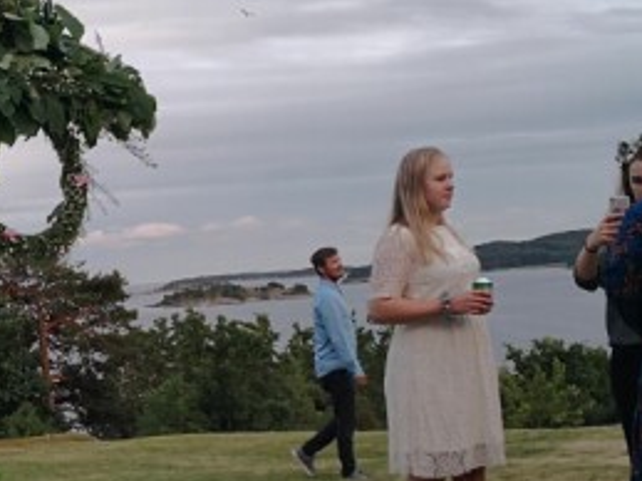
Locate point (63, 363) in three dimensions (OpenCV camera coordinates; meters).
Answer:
(-8.86, 4.22, 48.70)

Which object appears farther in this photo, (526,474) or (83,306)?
(83,306)

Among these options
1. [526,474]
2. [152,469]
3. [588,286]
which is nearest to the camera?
[588,286]

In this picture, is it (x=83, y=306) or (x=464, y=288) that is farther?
(x=83, y=306)

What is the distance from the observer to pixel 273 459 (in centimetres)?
1391

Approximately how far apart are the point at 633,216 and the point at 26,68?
2.17m

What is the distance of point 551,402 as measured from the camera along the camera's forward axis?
42.4 metres

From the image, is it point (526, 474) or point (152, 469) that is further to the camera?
point (152, 469)

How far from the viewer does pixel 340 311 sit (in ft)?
37.5

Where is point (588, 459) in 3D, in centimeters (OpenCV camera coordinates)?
(225, 186, 1238)

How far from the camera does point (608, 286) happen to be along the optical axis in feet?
17.1

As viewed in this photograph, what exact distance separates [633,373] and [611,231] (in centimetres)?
150

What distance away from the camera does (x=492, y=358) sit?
21.1 ft

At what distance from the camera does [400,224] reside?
6393 millimetres

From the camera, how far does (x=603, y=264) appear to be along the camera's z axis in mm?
5267

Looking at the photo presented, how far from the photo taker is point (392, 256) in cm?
627

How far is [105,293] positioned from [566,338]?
629 inches

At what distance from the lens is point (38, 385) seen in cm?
4541

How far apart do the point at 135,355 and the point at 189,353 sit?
10083mm

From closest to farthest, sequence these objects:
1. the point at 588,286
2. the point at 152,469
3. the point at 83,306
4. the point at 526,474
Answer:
the point at 588,286 < the point at 526,474 < the point at 152,469 < the point at 83,306

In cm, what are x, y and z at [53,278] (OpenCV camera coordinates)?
(-878, 125, 4650)

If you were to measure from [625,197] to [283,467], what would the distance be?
745cm

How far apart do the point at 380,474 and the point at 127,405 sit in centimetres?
3682
